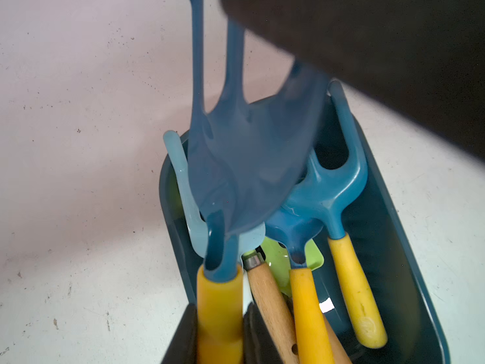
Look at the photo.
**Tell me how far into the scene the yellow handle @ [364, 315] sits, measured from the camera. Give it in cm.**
The yellow handle @ [364, 315] sits about 19.1 cm away.

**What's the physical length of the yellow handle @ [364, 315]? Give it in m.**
About 0.100 m, I think.

